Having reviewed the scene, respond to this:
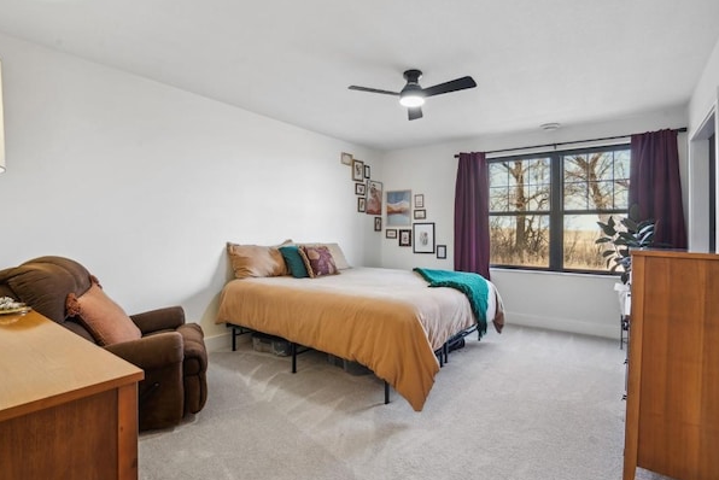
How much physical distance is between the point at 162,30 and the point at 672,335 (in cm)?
322

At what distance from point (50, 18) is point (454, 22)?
8.04ft

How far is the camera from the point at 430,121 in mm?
4191

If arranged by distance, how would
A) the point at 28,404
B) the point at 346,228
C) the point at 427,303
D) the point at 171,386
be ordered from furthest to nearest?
the point at 346,228 → the point at 427,303 → the point at 171,386 → the point at 28,404

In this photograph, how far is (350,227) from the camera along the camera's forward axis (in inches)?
207

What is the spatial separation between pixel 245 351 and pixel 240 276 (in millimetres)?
730

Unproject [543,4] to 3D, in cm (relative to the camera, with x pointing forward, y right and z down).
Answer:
(205, 102, -130)

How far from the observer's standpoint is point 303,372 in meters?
3.04

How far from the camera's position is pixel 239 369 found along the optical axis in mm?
3071

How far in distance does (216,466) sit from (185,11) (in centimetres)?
251

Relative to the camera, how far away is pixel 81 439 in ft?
2.49

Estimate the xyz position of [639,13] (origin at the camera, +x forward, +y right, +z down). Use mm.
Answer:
(2139, 1615, -1302)

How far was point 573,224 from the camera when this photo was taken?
4427 mm

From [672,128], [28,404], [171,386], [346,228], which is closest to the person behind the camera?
[28,404]

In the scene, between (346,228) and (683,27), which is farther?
(346,228)

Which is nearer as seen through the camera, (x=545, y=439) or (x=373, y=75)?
(x=545, y=439)

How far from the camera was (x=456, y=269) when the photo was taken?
4925mm

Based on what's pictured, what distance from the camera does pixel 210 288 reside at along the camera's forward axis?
3.59 metres

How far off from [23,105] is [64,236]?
0.91 m

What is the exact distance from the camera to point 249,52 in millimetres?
2607

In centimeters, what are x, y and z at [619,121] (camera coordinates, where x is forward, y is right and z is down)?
(409, 287, -131)

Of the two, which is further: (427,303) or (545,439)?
(427,303)

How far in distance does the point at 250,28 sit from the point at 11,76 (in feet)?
5.34
